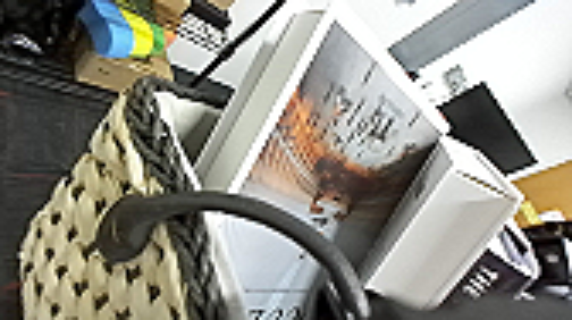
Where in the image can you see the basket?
[69,257]

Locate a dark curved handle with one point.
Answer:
(229, 212)

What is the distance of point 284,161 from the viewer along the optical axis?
19.8 centimetres
